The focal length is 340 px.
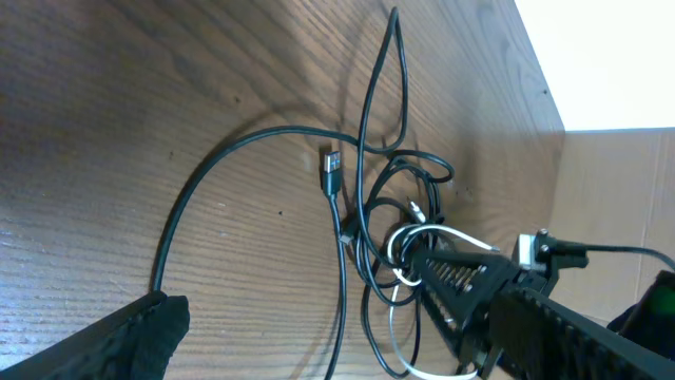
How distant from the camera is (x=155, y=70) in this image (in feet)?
0.538

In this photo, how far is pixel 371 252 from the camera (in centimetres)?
29.7

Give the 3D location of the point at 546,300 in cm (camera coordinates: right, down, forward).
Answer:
(5.0, 2.7, 8.2)

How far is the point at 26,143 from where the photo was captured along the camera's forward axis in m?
0.134

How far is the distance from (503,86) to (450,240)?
0.252 meters

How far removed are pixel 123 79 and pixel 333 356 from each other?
23.9 cm

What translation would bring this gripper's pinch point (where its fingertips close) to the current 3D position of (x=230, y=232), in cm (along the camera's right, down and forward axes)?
(-6.4, -0.9, 10.8)

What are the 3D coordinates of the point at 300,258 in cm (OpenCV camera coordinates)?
(-2.9, 4.8, 24.6)

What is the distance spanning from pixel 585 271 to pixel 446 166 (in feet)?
1.954

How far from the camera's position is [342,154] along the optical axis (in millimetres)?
264

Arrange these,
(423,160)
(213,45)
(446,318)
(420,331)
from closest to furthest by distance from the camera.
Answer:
(213,45)
(446,318)
(423,160)
(420,331)

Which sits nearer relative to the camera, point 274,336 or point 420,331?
point 274,336

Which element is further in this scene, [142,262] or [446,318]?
[446,318]

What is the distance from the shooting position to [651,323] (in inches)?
8.25

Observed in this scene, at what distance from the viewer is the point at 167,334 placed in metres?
0.095

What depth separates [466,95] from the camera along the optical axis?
0.411 meters

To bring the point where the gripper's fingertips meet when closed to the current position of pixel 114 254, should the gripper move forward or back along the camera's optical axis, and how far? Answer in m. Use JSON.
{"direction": "forward", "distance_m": 0.065}

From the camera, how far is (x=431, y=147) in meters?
0.362

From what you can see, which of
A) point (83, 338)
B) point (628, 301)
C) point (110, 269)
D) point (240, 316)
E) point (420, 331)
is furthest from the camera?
point (628, 301)

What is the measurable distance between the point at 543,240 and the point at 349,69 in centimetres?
22.8

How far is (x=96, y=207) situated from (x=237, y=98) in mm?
90

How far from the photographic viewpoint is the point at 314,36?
0.233 metres

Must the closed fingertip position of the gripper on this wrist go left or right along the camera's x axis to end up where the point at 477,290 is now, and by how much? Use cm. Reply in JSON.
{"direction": "right", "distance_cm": 10.2}

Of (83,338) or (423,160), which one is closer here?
(83,338)

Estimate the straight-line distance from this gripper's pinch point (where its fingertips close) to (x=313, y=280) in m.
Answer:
0.167

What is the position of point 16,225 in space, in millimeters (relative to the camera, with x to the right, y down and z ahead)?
(-128, 14, 134)

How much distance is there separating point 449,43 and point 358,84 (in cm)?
16.3
